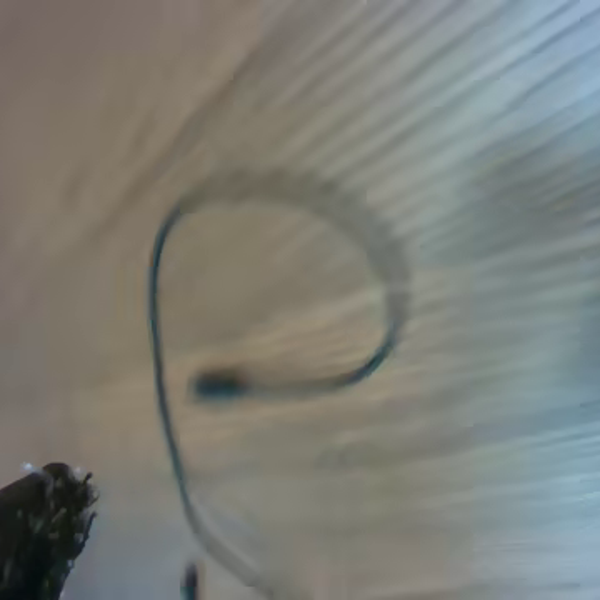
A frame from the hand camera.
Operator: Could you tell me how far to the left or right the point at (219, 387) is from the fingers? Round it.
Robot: left: 8 centimetres
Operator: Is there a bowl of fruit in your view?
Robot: No, there is no bowl of fruit in view.
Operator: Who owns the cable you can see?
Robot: I can't tell from the photo who owns the cable.
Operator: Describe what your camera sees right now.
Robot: A thin dark cable curves in a loop across a pale, brownish surface that looks like wood grain, with a dark end piece inside the loop. A dark, rough-edged object pokes in at the lower left, and another small dark object is at the bottom edge. The picture is blurry, with a bluish sheen on the right side.
